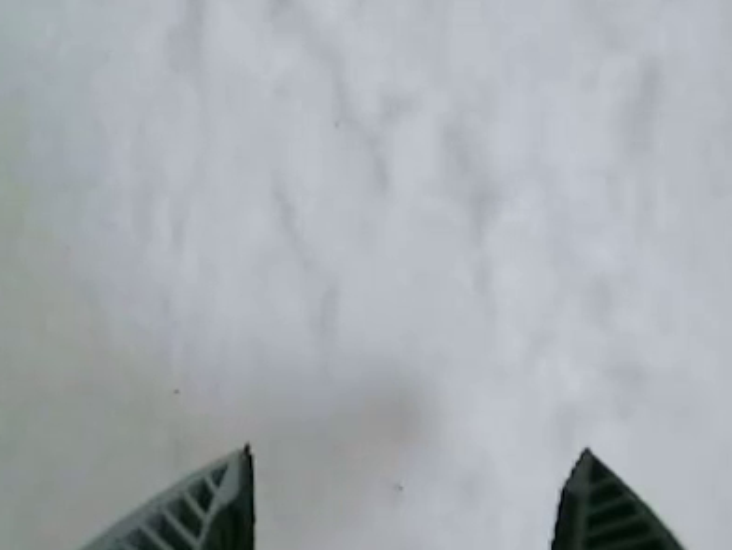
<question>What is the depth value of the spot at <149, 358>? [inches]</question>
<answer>6.2 inches from the camera.</answer>
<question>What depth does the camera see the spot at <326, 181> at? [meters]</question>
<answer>Somewhere near 0.157 meters.</answer>
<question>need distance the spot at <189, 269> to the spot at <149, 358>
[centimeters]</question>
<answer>About 1.8 centimeters apart.</answer>
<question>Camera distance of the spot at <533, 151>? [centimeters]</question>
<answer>Roughly 15.4 centimeters.</answer>
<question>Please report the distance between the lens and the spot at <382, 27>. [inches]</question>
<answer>Close to 6.3 inches.</answer>
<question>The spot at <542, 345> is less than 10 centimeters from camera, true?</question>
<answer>No.</answer>
